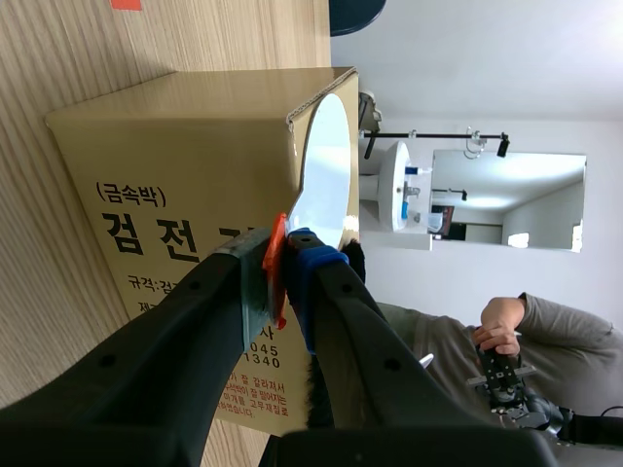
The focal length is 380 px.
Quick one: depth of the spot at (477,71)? 186.3 cm.
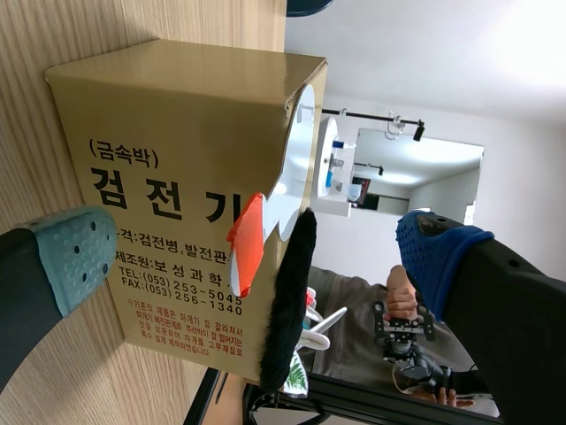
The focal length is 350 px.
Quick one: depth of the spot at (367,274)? 254.4 cm.
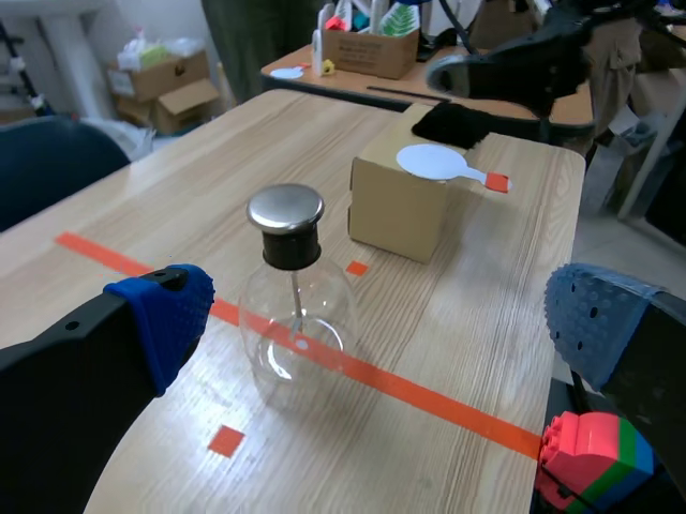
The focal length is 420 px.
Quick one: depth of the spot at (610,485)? 27.5 cm.
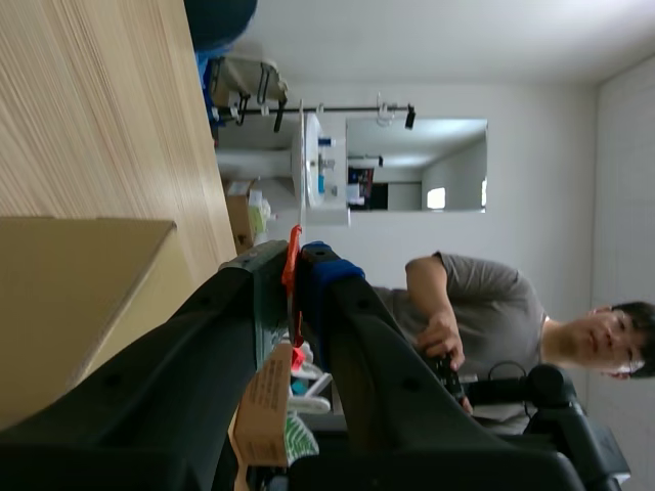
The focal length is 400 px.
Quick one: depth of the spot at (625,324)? 86.5 cm.
